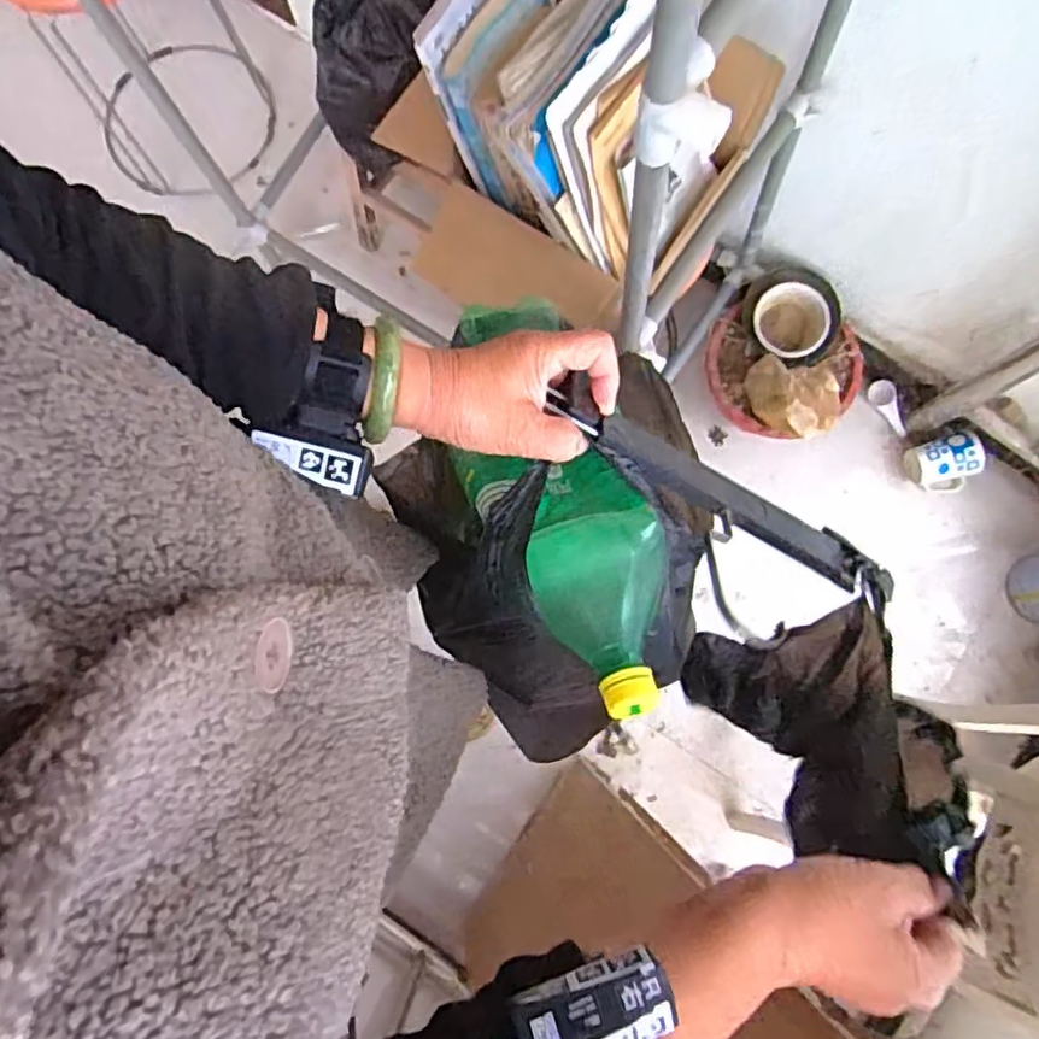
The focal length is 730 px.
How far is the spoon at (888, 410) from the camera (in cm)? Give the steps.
Opposite edges: (866, 388), (906, 433)
Real span across the view ≈ 11.3 cm
Span in the image = sqrt((906 - 866)^2 + (433 - 388)^2) = 60 px
Distance from the camera = focal length * real span / span in the image = 730 * 11.3 / 60 = 137.5 cm
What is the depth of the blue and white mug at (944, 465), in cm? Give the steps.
Opposite edges: (907, 478), (985, 449)
Real span across the view ≈ 15.2 cm
Span in the image = sqrt((985 - 907)^2 + (478 - 449)^2) = 83 px
Distance from the camera = focal length * real span / span in the image = 730 * 15.2 / 83 = 133.7 cm
